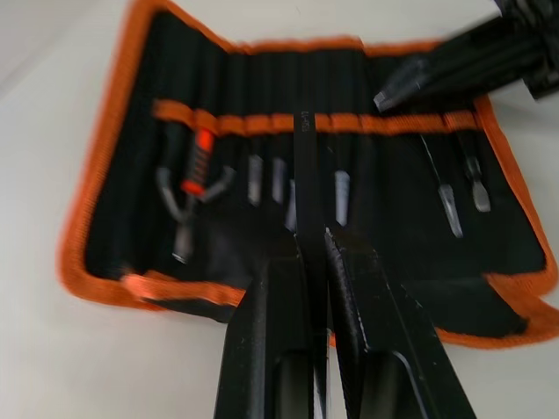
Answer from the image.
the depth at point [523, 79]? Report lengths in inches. Roughly 6.6 in from the viewpoint.
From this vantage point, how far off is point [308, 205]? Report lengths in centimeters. It's 10.0 cm away.
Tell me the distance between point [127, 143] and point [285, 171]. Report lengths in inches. That's roughly 3.2 in.
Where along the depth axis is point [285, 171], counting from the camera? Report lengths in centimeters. 18.0 cm or so.
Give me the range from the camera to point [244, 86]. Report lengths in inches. I'd say 8.0 in.
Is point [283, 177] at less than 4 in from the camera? nope
